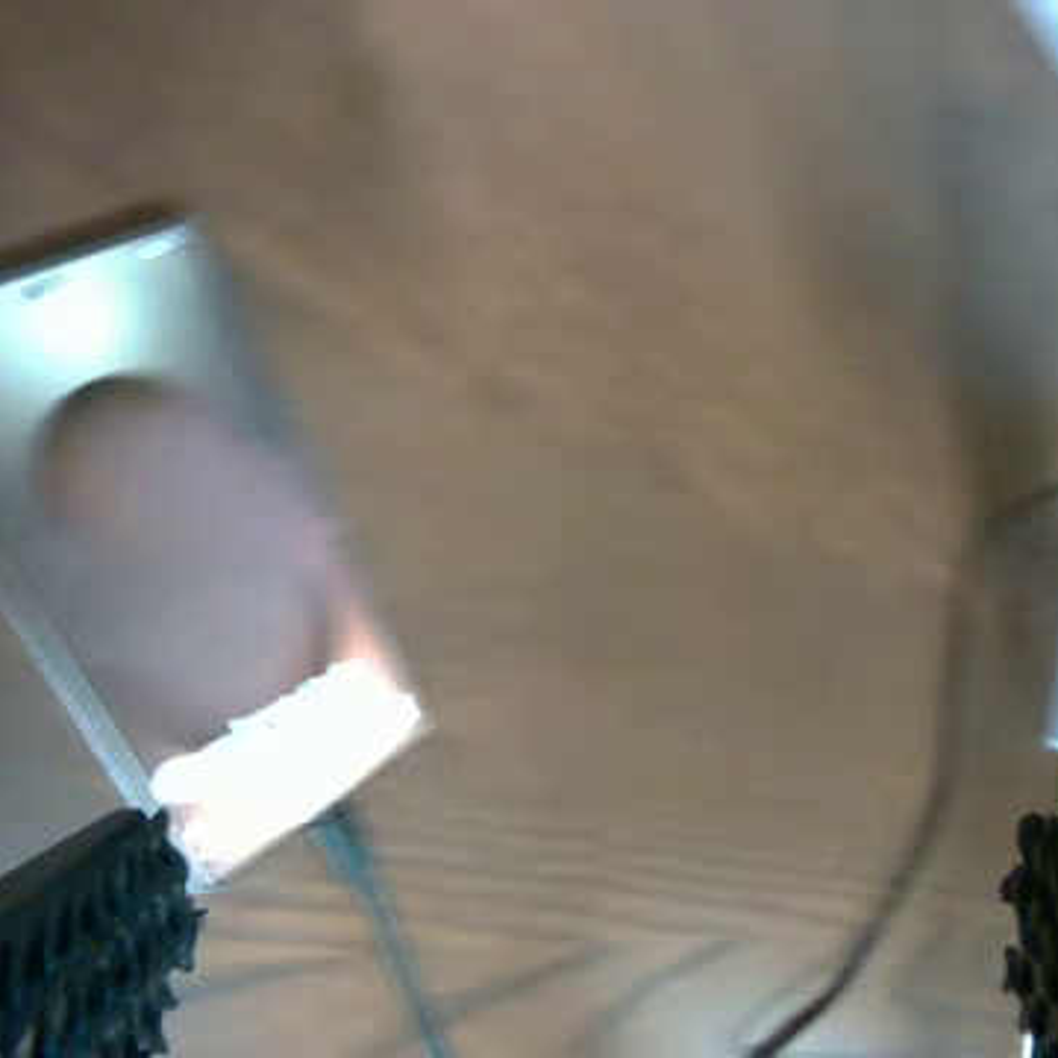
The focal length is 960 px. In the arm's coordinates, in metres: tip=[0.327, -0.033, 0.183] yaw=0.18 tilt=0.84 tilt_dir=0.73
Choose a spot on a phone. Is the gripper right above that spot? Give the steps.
Phone: pixel (201, 630)
Where the gripper would land: (82, 633)
Offset right in the image: about 0.028 m
Offset up in the image: about -0.001 m
Image right, in the arm's axes = (cos(yaw), sin(yaw)) = (cos(0.18), sin(0.18)) = (0.984, 0.179)
Image up, in the arm's axes = (-sin(yaw), cos(yaw)) = (-0.179, 0.984)
Move = offset right * image right + offset up * image up = 0.028 * (0.984, 0.179) + (-0.001) * (-0.179, 0.984) = (0.028, 0.004) m
New position = tip + move = (0.327, -0.033) + (0.028, 0.004) = (0.355, -0.029) m
Length of the move = sqrt(0.028^2 + 0.004^2) = 0.028 m
Lined up (within 0.02 m)? 0.028 >= 0.02, so no
